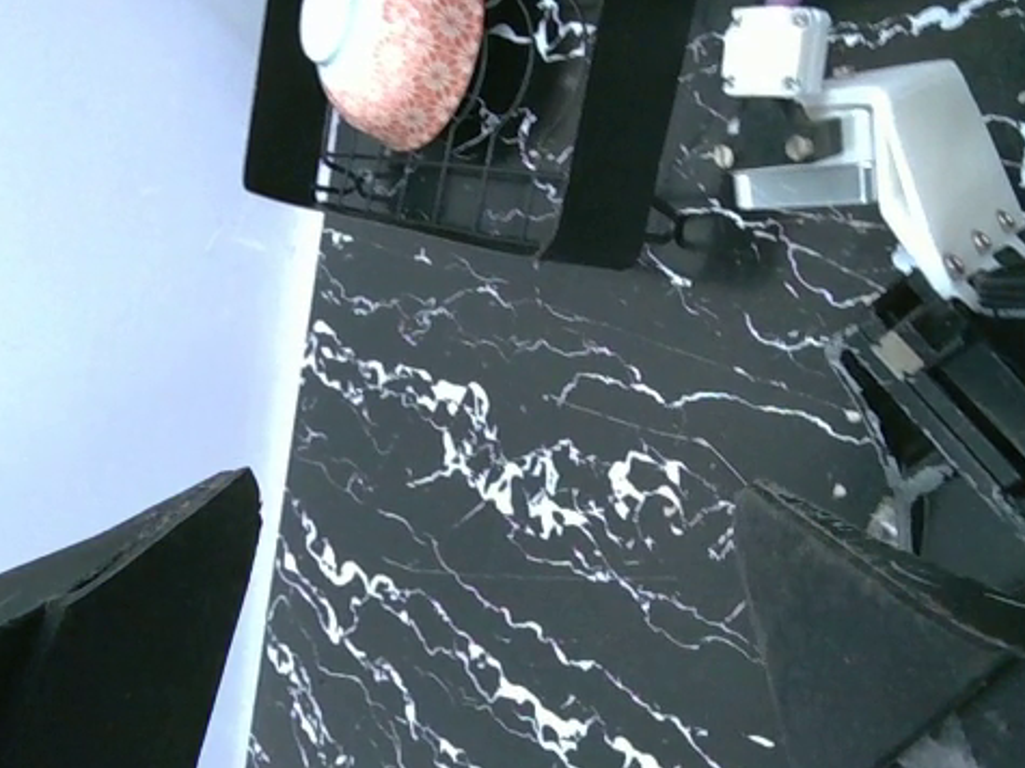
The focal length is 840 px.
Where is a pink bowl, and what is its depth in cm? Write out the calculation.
Location: (393, 9)
Endpoints: (301, 37), (480, 37)
Size in pixels = 480 − 301 = 179 px
True size ≈ 9.4 cm
Depth = focal length × true size ÷ size in pixels = 840 × 9.4 ÷ 179 = 44.1 cm
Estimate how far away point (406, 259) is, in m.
0.510
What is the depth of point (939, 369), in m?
0.179
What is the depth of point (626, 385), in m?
0.372
